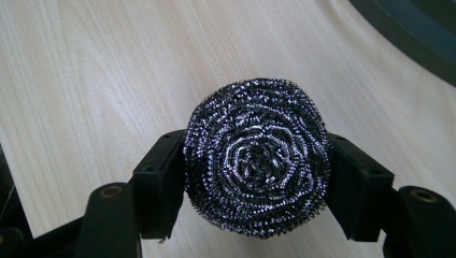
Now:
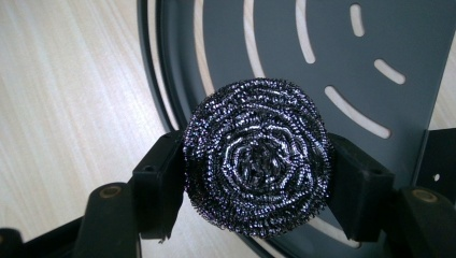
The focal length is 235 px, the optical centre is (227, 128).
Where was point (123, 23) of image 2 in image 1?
out of view
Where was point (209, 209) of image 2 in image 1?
on the gripper
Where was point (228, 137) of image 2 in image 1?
moved
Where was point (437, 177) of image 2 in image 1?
out of view
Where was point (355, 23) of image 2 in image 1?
out of view
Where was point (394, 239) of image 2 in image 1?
on the gripper
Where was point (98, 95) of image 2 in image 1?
out of view
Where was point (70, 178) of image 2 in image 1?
[166, 13]
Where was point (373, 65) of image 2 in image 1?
out of view
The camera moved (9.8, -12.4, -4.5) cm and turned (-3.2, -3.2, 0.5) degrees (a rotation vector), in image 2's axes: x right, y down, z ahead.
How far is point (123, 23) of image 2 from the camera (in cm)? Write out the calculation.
In image 1: out of view, so can't triangulate
Depth by eye ≈ 19.4 cm
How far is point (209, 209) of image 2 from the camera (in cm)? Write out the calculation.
In image 1: it moves with the camera, so can't triangulate
Depth by eye ≈ 7.2 cm
